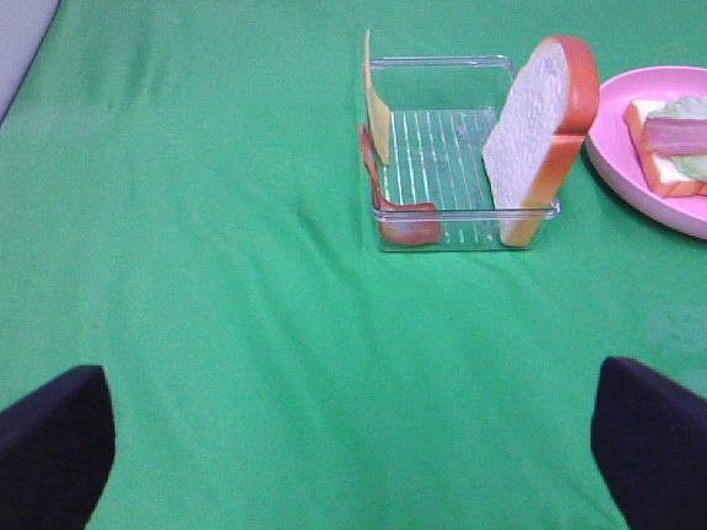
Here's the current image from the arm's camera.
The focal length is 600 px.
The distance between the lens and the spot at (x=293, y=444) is 0.366 m.
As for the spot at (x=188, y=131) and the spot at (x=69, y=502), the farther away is the spot at (x=188, y=131).
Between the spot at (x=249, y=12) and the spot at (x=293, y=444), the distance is 0.492 m.
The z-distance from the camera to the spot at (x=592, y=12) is 0.671 m.
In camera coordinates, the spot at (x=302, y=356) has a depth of 0.402 m.
